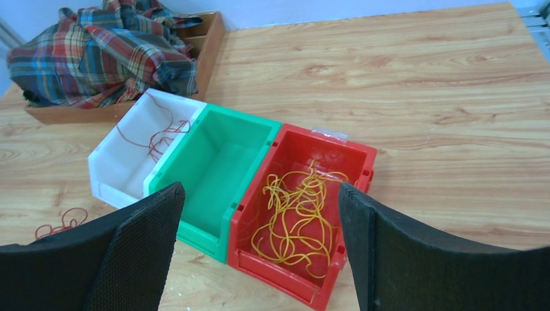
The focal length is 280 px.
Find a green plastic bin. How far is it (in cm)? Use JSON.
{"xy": [215, 160], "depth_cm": 44.0}
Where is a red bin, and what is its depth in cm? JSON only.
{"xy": [300, 146], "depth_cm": 36.6}
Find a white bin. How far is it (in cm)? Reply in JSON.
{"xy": [120, 164], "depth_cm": 43.2}
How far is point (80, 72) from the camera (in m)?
0.434
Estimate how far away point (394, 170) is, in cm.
38.2
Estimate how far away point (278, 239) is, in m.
0.350
